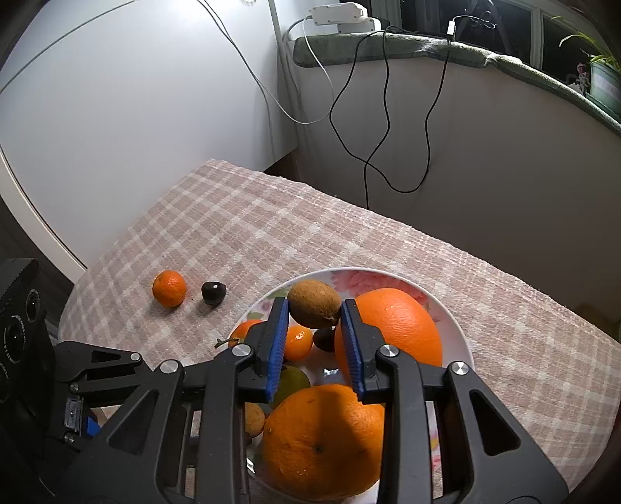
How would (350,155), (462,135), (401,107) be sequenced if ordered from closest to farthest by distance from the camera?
(462,135) → (401,107) → (350,155)

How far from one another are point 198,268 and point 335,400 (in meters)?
0.217

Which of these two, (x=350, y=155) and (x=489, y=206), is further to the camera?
(x=350, y=155)

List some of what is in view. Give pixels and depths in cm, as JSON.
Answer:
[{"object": "mandarin", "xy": [169, 288], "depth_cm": 20.9}, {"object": "floral white plate", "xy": [458, 329], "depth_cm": 13.7}, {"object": "dark cherry", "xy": [213, 292], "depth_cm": 20.8}, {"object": "pink checked cloth", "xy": [271, 232], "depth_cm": 27.2}]

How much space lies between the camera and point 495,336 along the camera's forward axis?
0.504 feet

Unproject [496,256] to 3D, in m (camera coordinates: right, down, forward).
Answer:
(0.459, 0.030, 0.468)

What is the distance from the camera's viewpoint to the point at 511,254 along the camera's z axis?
1.410ft

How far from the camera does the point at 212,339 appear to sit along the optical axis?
19.6 cm

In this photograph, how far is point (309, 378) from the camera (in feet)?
0.528

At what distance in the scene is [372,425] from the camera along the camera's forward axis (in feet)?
0.282

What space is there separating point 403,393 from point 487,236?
0.561 metres

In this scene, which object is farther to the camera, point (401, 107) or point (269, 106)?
point (269, 106)

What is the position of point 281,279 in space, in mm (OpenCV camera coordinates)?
(-29, 33, 230)

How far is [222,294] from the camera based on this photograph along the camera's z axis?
214 millimetres

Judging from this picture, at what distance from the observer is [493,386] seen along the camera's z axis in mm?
126

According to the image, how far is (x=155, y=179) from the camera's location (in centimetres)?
37.6

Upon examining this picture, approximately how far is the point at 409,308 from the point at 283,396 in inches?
3.76

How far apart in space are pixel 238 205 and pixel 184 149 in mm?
222
